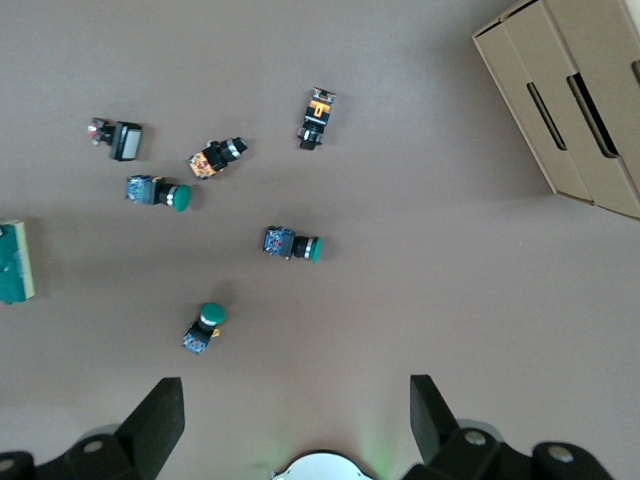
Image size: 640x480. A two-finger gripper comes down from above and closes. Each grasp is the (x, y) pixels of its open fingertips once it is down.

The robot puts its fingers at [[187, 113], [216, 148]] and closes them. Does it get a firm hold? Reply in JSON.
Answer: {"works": false, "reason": "finger_hits_object"}

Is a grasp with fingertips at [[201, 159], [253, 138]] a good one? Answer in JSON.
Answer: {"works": false, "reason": "finger_hits_object"}

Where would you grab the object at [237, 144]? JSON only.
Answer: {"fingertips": [[207, 135], [233, 171]]}

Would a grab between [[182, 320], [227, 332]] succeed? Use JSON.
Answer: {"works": true}

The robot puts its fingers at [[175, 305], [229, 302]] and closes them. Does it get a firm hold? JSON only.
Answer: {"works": false, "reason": "slips"}

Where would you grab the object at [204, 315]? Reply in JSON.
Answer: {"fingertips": [[191, 315], [224, 335]]}

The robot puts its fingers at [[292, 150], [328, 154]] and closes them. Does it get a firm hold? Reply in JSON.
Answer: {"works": false, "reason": "slips"}

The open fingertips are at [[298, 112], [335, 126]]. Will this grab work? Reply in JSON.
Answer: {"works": true}

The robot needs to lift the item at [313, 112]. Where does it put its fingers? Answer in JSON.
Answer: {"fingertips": [[298, 115], [334, 128]]}

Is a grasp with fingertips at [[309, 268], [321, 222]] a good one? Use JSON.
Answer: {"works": true}

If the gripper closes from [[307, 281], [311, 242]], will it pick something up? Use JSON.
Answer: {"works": false, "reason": "finger_hits_object"}

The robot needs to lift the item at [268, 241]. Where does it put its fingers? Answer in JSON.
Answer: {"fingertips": [[289, 259], [297, 223]]}

